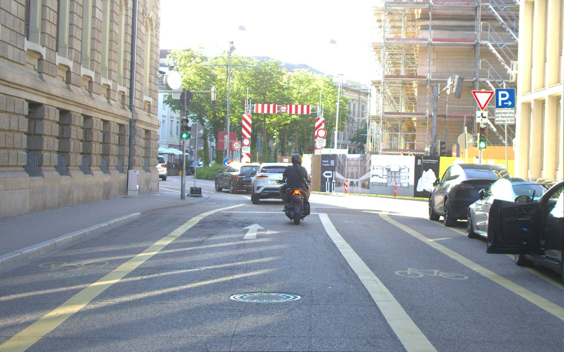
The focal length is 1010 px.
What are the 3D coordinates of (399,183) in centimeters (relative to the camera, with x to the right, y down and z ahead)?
(575, 51, 4845)

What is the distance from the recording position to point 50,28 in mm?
25536

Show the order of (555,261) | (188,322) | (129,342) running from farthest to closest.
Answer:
(555,261), (188,322), (129,342)

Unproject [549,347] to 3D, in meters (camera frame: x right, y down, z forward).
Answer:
(2.36, 1.52, 8.82)

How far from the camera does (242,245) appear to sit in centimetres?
1825

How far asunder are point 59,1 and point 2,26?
5.44 metres

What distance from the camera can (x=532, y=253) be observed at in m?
14.8

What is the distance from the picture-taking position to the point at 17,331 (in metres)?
9.08

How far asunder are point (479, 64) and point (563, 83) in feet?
77.4

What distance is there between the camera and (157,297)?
1127 cm

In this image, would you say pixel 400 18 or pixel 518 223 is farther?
pixel 400 18

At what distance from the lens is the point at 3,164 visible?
21.2 m

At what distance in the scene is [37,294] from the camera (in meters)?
11.6

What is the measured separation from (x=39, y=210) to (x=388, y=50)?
37.6m

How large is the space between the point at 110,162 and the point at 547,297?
2302cm

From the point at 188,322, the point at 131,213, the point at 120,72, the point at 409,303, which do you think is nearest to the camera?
the point at 188,322

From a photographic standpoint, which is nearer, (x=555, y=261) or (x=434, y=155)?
(x=555, y=261)

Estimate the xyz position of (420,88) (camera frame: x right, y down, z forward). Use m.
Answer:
(8.46, -5.06, 60.84)

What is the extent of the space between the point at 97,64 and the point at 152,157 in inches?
493

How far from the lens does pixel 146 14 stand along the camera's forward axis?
3948 centimetres

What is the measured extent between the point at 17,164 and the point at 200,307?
1281 centimetres

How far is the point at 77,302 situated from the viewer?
1083 centimetres

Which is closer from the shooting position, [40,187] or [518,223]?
[518,223]
